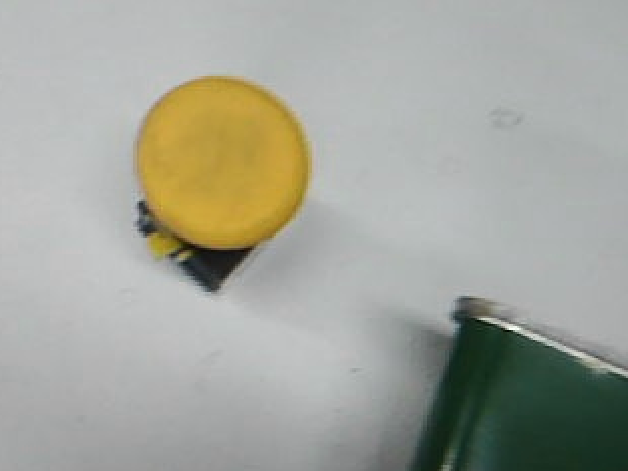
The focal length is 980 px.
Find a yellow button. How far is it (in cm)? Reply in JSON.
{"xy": [224, 160], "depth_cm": 21.6}
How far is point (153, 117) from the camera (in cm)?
21.6
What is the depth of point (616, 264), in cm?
29.8
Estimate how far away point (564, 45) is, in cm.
30.5
